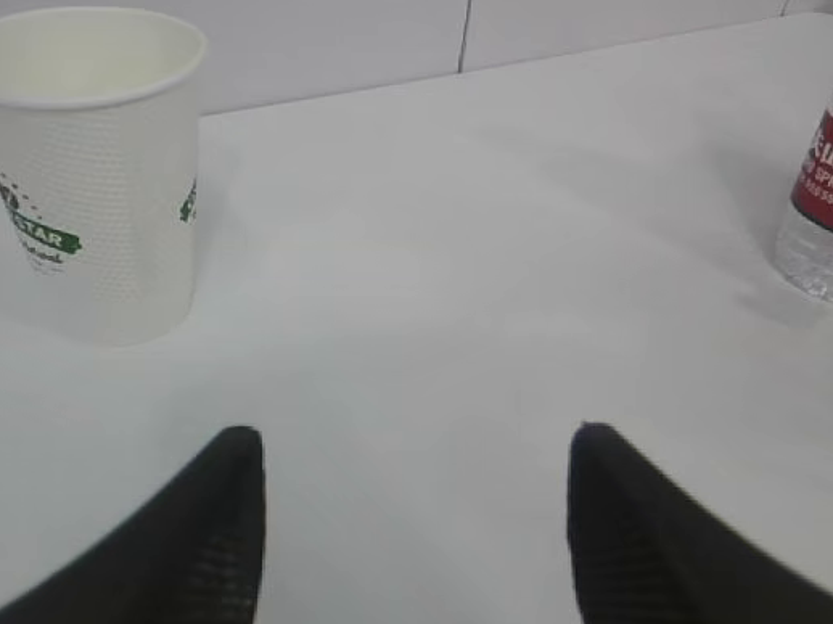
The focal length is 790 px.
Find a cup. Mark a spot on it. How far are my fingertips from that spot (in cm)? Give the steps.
Where the fingertips would meet: at (417, 485), depth ≈ 12.0 cm
Cup: at (87, 184), depth ≈ 27.3 cm
Forward = object depth - fingertip depth = 27.3 - 12.0 = 15.3 cm
Right of the fingertips ≈ -11.1 cm
Down from the fingertips ≈ -6.4 cm
Straight-line distance = √(forward² + right² + down²) = √(15.3² + (-11.1)² + (-6.4)²) = 20.0 cm
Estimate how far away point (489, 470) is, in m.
0.292
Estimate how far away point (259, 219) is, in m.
0.418
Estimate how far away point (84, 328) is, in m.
0.323
